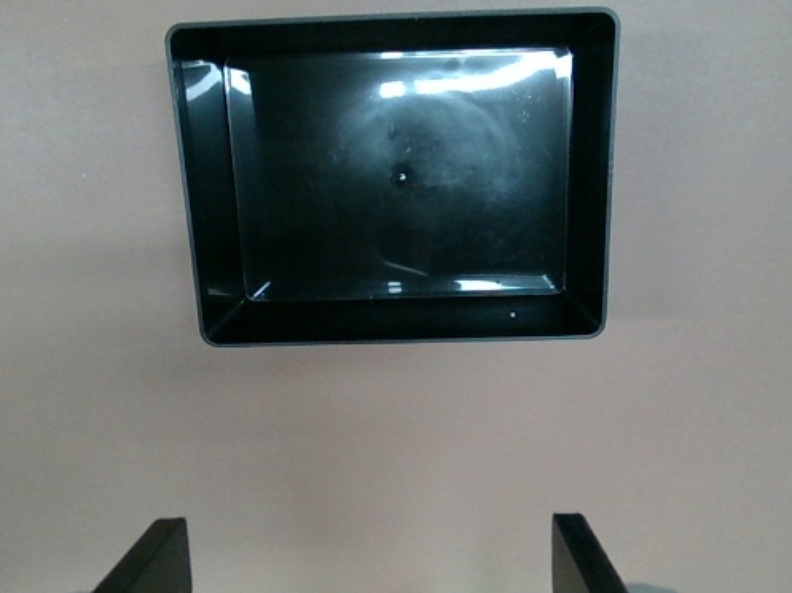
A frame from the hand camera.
From the tips of the fingers, how far forward along the approach axis is the glossy black box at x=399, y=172? Report lengths in inches. No need to be exact. Leave out the unit. 16
how far left right up down to get on the glossy black box
Report lengths in inches. No need to be exact. Leave out the unit. Use signs: + is right and down. +0, -5
